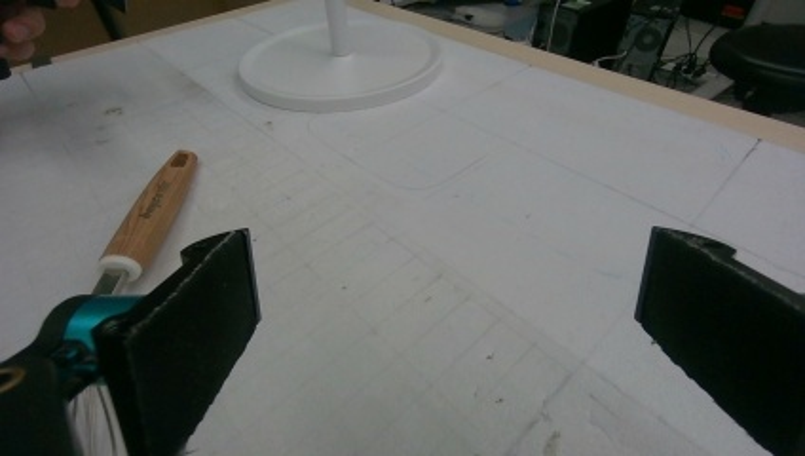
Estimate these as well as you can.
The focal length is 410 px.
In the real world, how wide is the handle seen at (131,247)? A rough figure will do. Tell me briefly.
Probably around 2cm.

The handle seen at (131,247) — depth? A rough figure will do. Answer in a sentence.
That's 21cm.

